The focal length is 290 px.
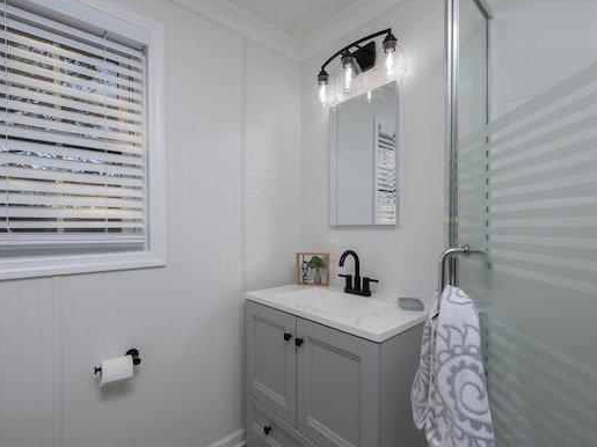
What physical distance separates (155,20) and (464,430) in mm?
1891

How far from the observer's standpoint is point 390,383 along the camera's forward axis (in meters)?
0.98

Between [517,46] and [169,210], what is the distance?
138 centimetres

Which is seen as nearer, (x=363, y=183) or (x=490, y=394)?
(x=490, y=394)

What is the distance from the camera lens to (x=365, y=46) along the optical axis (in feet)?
5.16

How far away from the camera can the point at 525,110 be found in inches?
25.3

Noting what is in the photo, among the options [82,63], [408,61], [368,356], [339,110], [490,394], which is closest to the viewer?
[490,394]

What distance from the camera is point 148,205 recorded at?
1349 mm

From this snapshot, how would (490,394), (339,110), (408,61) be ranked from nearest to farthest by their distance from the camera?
1. (490,394)
2. (408,61)
3. (339,110)

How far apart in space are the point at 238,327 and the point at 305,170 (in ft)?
3.50

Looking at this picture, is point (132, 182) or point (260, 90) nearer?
point (132, 182)

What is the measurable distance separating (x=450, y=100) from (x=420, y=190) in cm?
53

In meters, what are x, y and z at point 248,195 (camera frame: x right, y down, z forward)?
(-0.29, -0.16, 1.70)

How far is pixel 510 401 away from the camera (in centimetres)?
66

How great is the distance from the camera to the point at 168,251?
4.58 ft

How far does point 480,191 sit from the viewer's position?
0.79 meters

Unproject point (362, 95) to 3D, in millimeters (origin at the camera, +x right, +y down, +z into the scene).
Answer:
(347, -698, 1623)

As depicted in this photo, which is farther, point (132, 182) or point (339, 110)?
point (339, 110)

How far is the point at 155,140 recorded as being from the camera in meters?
1.36

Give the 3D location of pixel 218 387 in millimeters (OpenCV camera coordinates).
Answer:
(-431, 884, 1538)

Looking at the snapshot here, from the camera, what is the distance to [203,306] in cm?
150

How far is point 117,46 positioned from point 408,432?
6.41 ft

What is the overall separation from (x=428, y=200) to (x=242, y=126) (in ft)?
3.51
